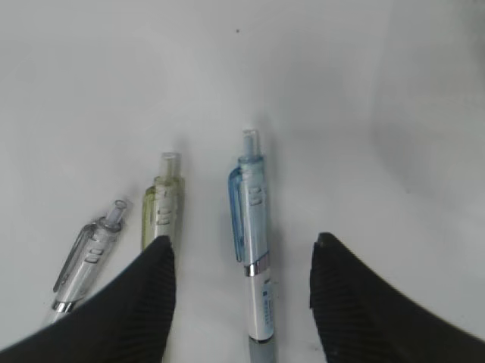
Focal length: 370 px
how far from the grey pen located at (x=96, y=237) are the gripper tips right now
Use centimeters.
approx. 8cm
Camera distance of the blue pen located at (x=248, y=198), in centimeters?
approx. 16cm
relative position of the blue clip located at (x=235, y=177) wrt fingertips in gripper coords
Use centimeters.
0cm left, then 0cm up, then 4cm forward
